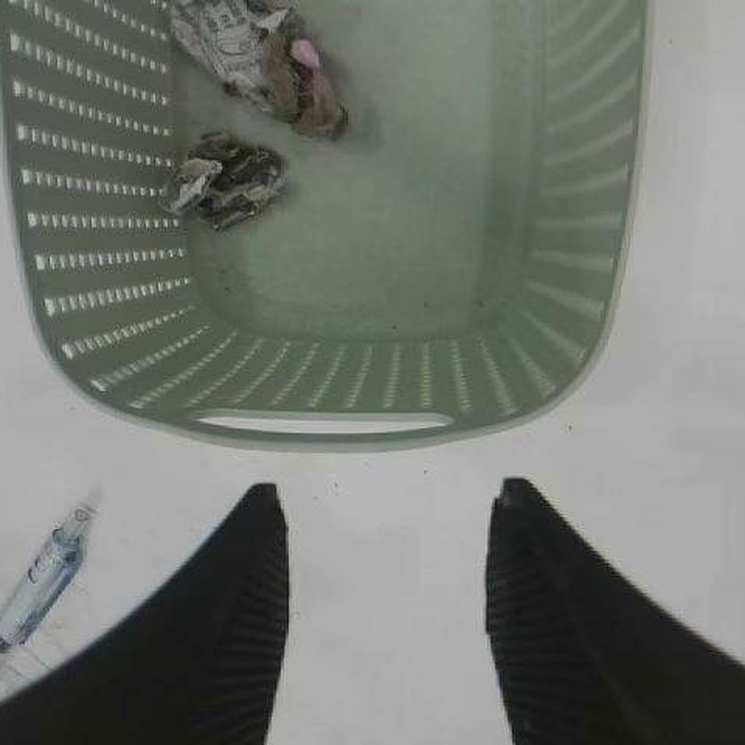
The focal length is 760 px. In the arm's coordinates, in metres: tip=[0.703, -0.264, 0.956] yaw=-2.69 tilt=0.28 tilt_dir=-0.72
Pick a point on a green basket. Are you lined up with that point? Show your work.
Green basket: at (422, 295)
Where the gripper would land: (419, 346)
Offset right in the image ≈ 0.000 m
Offset up in the image ≈ 0.016 m
Image right, in the arm's axes = (cos(yaw), sin(yaw)) = (cos(-2.69), sin(-2.69)) = (-0.900, -0.436)
Image up, in the arm's axes = (-sin(yaw), cos(yaw)) = (0.436, -0.900)
Move = offset right × image right + offset up × image up = 0.000 × (-0.900, -0.436) + 0.016 × (0.436, -0.900) = (0.007, -0.014) m
Goal = tip + move = (0.703, -0.264) + (0.007, -0.014) = (0.710, -0.278) m
Distance to move = √(0.007² + (-0.014)²) = 0.016 m
Lined up (within 0.02 m)? 0.016 < 0.02, so yes
